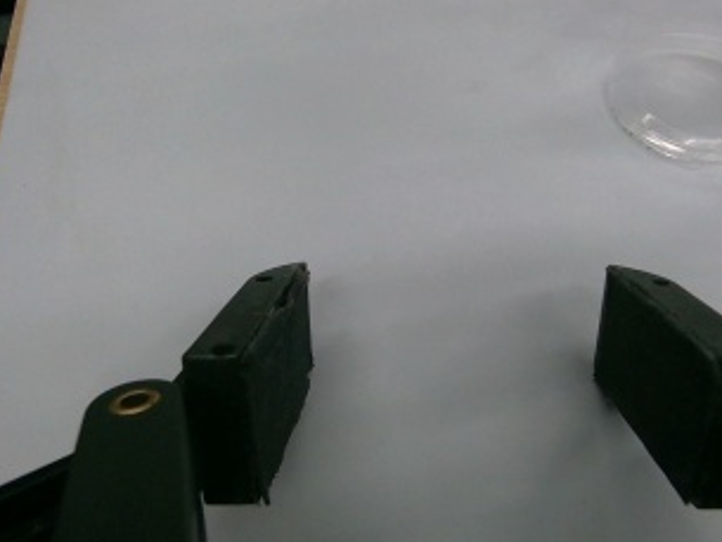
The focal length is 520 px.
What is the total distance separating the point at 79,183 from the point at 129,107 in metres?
0.040

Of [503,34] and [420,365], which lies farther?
[503,34]

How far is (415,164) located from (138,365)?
0.118 metres

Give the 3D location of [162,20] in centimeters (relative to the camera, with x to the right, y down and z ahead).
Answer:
(-9.0, -11.5, 24.2)

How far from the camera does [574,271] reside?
6.76 inches

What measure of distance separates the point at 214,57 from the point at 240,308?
0.174 meters

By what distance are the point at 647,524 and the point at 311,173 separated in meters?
0.156

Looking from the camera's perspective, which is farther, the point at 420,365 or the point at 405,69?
the point at 405,69

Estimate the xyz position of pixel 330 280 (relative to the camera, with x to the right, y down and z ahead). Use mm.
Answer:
(-10, 3, 173)

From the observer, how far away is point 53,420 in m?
0.152

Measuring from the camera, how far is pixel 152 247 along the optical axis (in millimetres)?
181

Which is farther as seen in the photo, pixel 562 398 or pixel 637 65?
pixel 637 65

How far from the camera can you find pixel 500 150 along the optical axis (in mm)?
204

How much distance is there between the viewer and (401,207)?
0.188m

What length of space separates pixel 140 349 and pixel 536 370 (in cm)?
12.1

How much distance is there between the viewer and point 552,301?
0.544 feet

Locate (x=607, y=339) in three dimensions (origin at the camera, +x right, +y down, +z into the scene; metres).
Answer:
(0.059, 0.017, 0.119)

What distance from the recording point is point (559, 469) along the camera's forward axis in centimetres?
13.9

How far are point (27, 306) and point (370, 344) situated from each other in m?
0.109

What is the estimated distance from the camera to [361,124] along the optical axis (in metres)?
0.209

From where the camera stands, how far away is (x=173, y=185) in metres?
0.194
